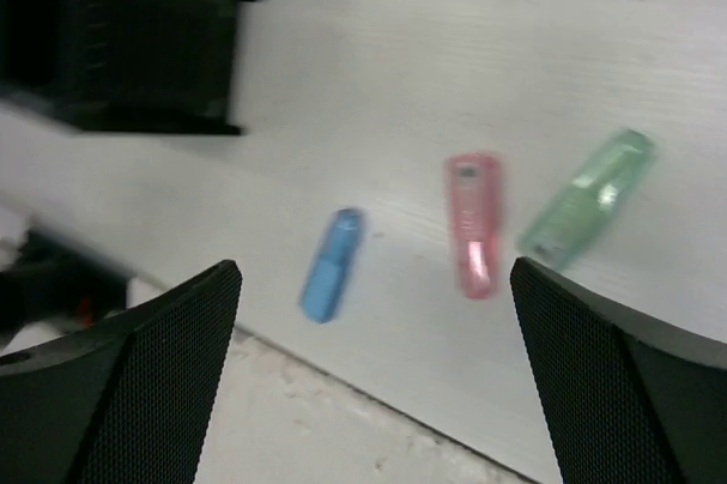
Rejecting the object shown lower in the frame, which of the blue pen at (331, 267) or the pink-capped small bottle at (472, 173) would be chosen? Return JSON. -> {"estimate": "the pink-capped small bottle"}
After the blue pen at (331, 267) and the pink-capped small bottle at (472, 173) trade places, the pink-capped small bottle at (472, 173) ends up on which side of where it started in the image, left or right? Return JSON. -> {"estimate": "left"}
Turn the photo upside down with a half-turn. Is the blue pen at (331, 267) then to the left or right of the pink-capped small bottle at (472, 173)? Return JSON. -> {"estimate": "right"}
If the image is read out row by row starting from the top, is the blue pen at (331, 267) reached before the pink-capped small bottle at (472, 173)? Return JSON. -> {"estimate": "no"}
